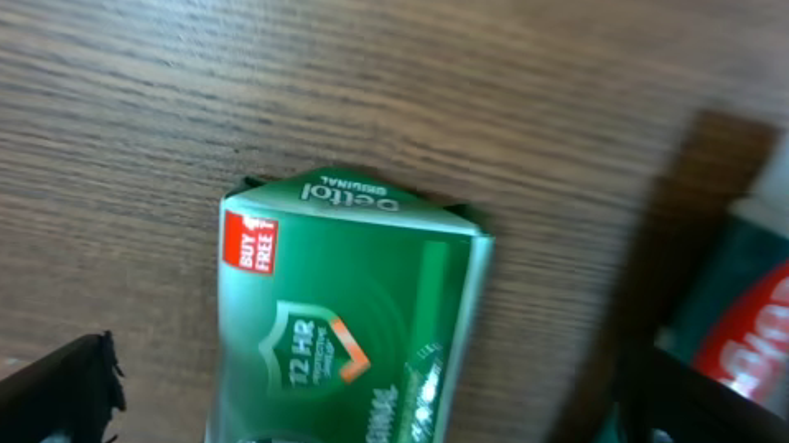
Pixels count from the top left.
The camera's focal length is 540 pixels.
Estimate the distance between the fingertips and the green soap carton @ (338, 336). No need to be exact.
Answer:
15mm
